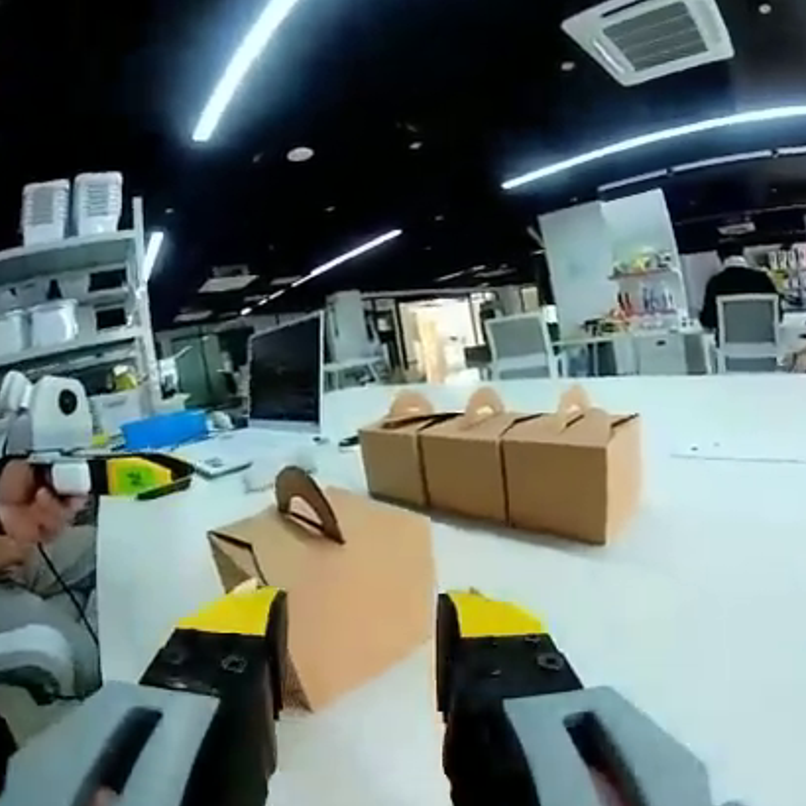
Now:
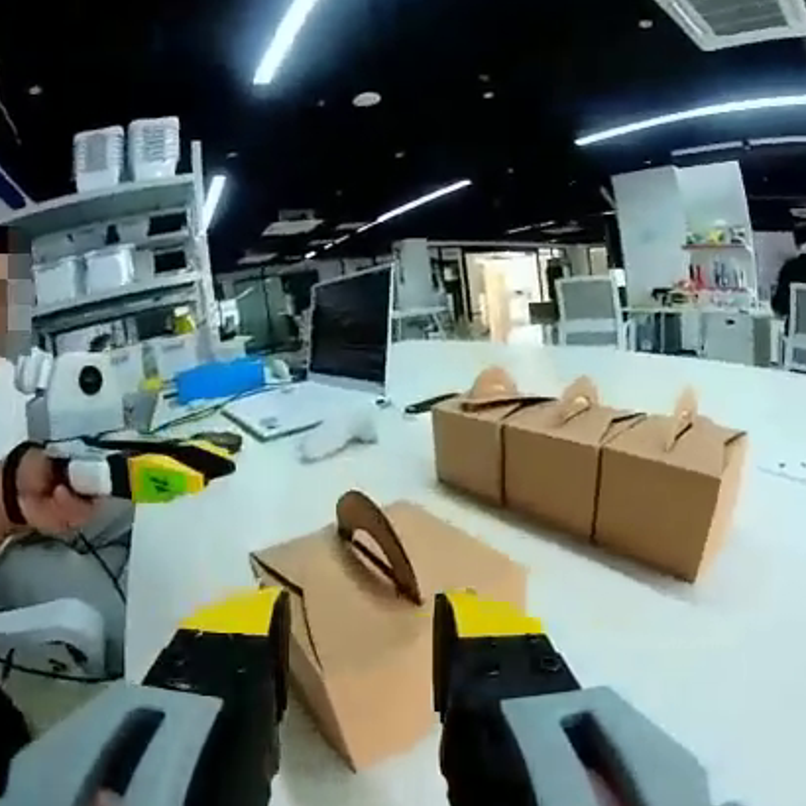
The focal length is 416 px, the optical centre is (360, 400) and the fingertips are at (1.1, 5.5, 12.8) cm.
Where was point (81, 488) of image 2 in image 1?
[62, 488]
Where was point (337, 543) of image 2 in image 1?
[278, 515]
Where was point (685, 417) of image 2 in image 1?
[576, 410]
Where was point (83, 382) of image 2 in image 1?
[62, 402]
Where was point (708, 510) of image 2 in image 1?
[601, 477]
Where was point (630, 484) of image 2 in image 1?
[530, 467]
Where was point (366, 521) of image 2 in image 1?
[300, 488]
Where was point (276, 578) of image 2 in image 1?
[231, 542]
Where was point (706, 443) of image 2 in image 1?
[595, 425]
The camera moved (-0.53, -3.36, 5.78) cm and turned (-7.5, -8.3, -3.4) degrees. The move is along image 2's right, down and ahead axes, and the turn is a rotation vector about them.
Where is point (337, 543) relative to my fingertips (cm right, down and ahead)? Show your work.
In image 1: (278, 515)
Lens distortion: small
Corrected for the turn = (278, 515) rotated by (7.5, 8.3, 3.4) degrees = (336, 453)
Disparity in y = 453 - 543 = -90 px
Pixels from centre = 453 - 400 = 53 px
Depth = (focal length * move down - pixels from centre * move ahead) / disparity = (416 * (-3.36) - 53 * 5.78) / (-90) = (-1397.76 - 306.34) / (-90) = -1704.1 / (-90) = 18.9 cm
Right of the camera: about -1.1 cm
Down from the camera: about 6.8 cm
From the fingertips = (right, down, depth) - fingertips = (-1.1, 6.8, 18.9) - (1.1, 5.5, 12.8) = (-2.2, 1.3, 6.1) cm
Would closing now pinch that exact spot? no
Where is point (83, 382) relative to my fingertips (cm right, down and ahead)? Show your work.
In image 1: (62, 402)
Lens distortion: too large to triangulate
Depth: about 26.2 cm
Right of the camera: about -20.9 cm
Down from the camera: about -1.4 cm
From the fingertips = (right, down, depth) - fingertips = (-20.9, -1.4, 26.2) - (1.1, 5.5, 12.8) = (-22.0, -6.9, 13.4) cm
Would closing now pinch that exact spot? no
